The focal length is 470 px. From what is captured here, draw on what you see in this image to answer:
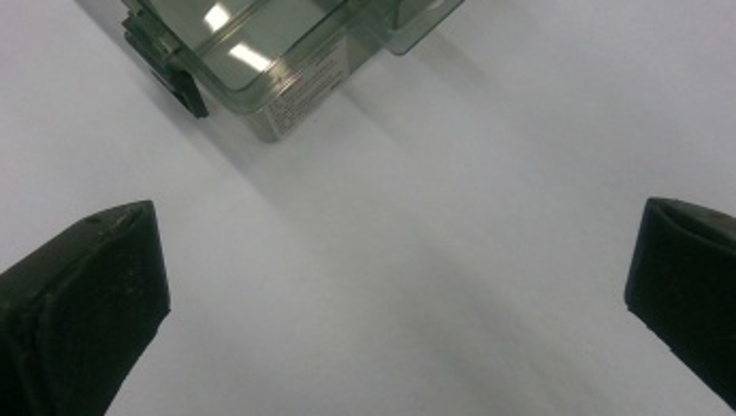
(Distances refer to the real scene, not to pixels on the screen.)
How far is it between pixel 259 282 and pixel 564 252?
0.101 meters

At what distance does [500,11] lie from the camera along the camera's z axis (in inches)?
6.95

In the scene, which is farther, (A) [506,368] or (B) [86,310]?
(A) [506,368]

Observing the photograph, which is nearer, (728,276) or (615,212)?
(728,276)

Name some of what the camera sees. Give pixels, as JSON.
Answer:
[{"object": "box", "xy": [284, 33]}]

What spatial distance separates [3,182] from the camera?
0.164 metres

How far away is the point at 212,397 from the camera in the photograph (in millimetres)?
144

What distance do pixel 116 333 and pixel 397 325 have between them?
0.312 ft

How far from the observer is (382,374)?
144 millimetres

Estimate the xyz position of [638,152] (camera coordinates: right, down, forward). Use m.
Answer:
(0.093, -0.019, 0.161)

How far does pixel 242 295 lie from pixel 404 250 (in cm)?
5.6

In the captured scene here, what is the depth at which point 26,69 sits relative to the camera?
6.92 inches

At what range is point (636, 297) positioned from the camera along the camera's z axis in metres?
0.084

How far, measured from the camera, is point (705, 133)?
0.530 ft

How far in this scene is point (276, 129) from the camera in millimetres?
155

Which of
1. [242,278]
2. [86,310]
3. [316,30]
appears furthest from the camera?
[242,278]

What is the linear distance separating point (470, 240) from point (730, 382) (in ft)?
0.295

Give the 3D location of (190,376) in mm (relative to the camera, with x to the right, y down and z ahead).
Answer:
(-57, 54, 146)
